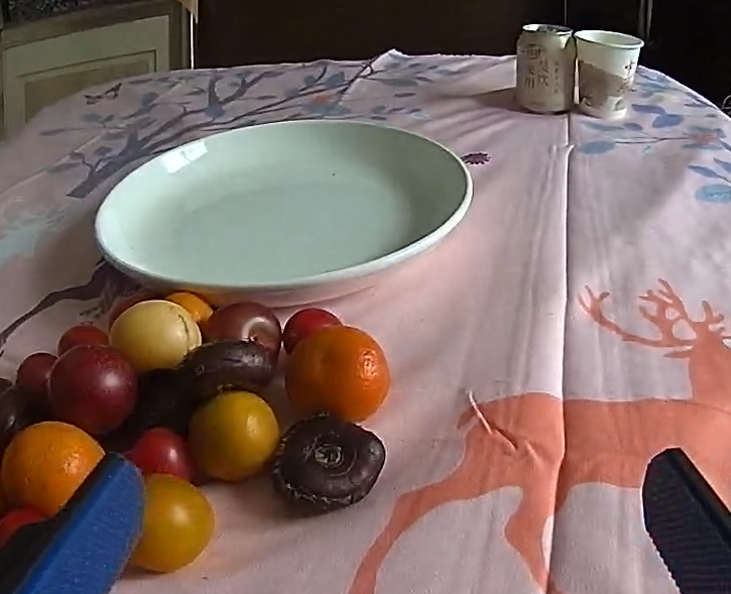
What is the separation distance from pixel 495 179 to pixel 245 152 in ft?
0.688

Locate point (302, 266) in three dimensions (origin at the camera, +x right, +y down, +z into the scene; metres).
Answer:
(-0.039, -0.019, 0.389)

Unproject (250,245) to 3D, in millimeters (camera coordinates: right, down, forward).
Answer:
(-78, -35, 416)

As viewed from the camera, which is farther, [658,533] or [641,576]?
[641,576]

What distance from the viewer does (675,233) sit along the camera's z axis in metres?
0.394

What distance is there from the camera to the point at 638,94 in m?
0.657

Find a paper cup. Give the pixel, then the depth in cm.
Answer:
(607, 72), 58.0 cm

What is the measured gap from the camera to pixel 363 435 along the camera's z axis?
0.809ft

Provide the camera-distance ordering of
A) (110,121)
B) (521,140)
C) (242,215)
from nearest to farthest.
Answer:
(242,215) < (521,140) < (110,121)

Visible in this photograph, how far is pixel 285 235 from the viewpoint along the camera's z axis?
42.6 centimetres

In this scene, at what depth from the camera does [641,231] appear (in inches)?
15.67

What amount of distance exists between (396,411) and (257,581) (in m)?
0.105

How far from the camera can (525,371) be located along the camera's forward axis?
0.296 metres

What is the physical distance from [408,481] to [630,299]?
183 millimetres

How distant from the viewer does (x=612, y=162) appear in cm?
50.0

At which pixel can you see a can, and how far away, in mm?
(543,82), 613 mm

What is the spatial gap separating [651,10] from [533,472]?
4.145ft

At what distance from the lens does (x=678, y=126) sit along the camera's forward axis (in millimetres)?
555

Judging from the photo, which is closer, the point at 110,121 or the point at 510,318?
the point at 510,318
